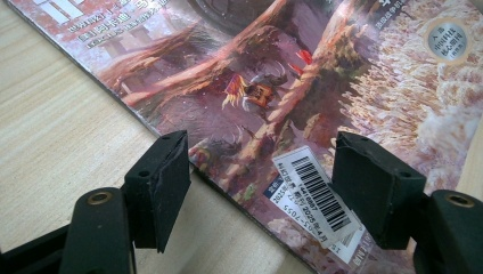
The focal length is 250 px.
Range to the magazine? around 135 mm
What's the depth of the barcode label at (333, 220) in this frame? around 103 mm
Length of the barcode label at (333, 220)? around 41 mm
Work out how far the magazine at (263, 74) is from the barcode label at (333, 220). around 80 mm
